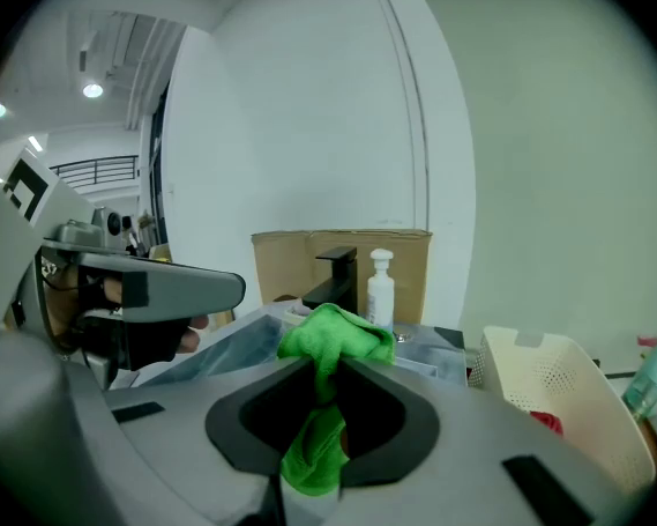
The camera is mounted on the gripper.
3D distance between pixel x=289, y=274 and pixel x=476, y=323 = 69.6 centimetres
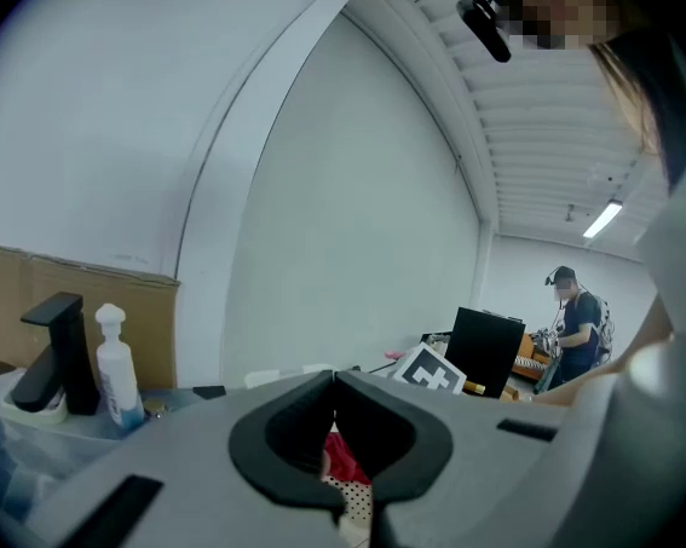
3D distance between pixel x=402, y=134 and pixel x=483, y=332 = 130.8 centimetres
